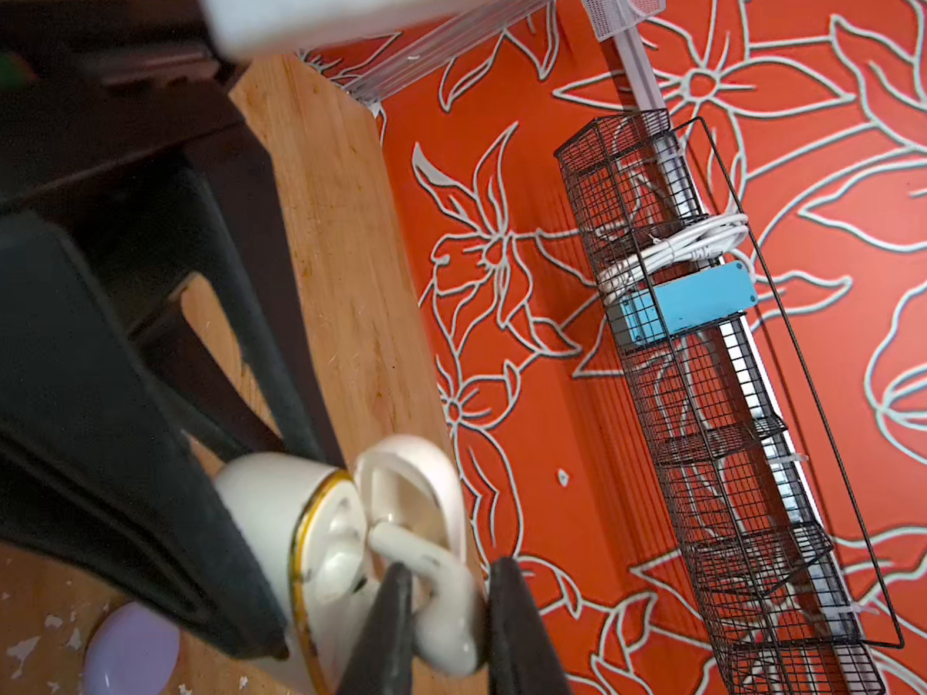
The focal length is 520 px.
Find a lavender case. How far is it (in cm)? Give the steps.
Position in the image: (131, 656)
Opposite edges: (89, 641), (166, 686)
Apparent span = √((166 − 89)² + (686 − 641)²) = 89 px
Physical span ≈ 4.9 cm
Distance = focal length × physical span ÷ apparent span = 520 × 4.9 ÷ 89 = 28.6 cm
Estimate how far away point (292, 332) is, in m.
0.10
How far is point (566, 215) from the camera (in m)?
0.73
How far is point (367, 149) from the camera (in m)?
0.79
